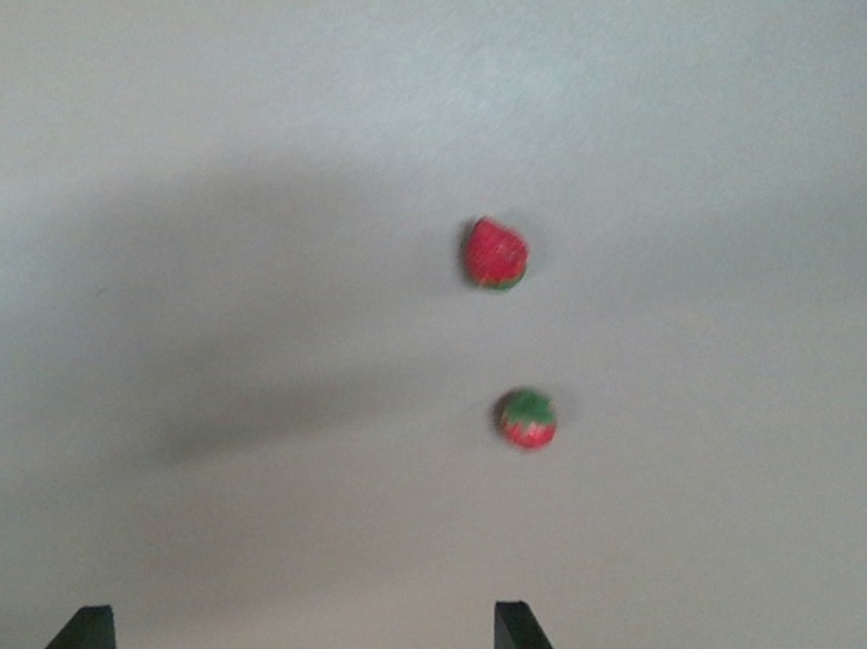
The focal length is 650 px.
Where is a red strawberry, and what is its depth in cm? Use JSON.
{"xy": [498, 252], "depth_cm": 33.3}
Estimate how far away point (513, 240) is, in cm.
33.3
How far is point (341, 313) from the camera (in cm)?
36.6
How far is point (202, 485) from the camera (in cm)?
40.1
